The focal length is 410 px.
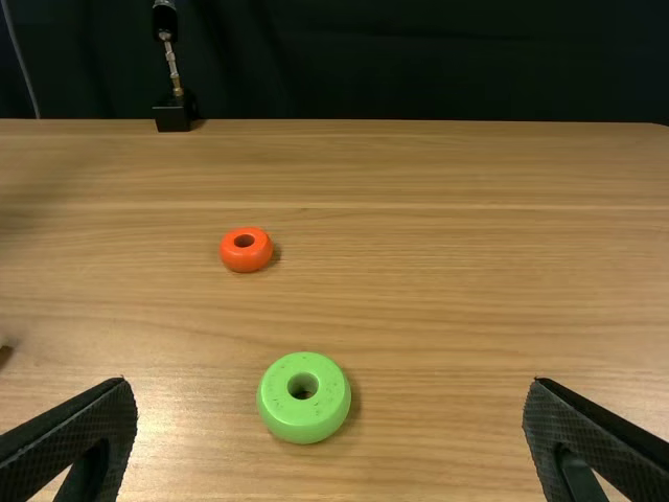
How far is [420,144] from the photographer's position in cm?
51.9

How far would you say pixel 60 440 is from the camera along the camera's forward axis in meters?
0.07

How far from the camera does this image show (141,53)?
0.64 m

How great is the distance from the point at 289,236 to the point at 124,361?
6.57 inches

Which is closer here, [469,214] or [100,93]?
[469,214]

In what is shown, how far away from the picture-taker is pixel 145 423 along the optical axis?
232 mm

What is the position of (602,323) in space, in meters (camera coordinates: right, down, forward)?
(0.196, 0.051, 0.287)

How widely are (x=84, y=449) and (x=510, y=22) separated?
2.334ft

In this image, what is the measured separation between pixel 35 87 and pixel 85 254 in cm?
51.6

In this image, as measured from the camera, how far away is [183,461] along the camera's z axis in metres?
0.21

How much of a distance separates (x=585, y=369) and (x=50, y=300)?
0.38m

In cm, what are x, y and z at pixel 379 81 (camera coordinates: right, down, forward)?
(8.4, -27.9, 65.6)

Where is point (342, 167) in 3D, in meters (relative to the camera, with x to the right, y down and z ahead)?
(0.016, -0.099, 0.471)

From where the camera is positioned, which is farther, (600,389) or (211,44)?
(211,44)

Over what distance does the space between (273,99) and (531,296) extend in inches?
21.42

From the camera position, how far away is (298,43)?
63.6cm

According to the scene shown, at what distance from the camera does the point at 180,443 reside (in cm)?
22.2

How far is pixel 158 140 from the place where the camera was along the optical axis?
0.54 m

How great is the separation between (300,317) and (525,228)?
0.756 feet

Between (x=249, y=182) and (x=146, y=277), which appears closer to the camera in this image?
(x=146, y=277)

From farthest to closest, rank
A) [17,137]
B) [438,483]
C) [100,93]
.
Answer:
1. [100,93]
2. [17,137]
3. [438,483]

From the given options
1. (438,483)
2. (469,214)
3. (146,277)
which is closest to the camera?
(438,483)

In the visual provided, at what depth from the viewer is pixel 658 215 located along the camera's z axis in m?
0.39
